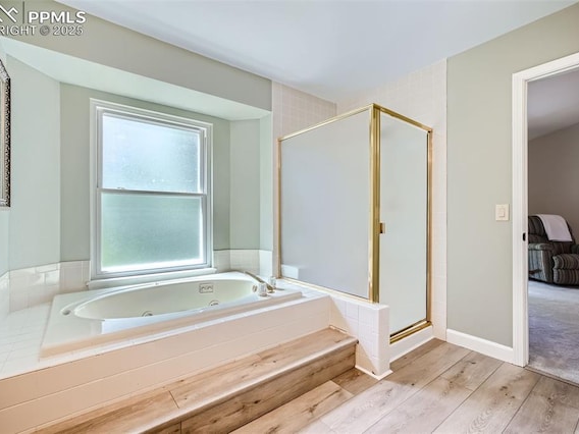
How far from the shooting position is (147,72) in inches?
76.2

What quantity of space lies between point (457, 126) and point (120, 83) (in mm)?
2640

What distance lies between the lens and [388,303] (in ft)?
6.57

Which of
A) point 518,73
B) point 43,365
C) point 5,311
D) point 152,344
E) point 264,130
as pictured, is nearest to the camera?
point 43,365

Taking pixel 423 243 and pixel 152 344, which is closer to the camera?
pixel 152 344

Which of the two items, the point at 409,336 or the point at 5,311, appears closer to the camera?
the point at 5,311

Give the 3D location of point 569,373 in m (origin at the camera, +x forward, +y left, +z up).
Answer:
(1.77, -1.80, -1.01)

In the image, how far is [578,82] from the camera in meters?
3.27

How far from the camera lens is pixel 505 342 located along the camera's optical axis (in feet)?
6.38

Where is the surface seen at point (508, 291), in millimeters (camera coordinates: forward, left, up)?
(1931, -1539, -528)

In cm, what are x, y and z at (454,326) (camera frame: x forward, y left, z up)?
(220, -132, -88)

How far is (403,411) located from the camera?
1.43 m

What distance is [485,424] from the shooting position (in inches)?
53.2

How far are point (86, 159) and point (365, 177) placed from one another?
2.15 meters

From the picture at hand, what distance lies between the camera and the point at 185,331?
141cm

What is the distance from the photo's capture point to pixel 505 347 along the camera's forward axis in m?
1.94

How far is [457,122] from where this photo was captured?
86.4 inches

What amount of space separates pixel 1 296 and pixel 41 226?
54 cm

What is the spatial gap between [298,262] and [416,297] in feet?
3.36

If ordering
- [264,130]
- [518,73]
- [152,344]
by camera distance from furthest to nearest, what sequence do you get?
[264,130], [518,73], [152,344]

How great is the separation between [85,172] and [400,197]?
246 centimetres

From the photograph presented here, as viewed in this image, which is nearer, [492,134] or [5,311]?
[5,311]

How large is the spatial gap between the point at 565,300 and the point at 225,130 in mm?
4474
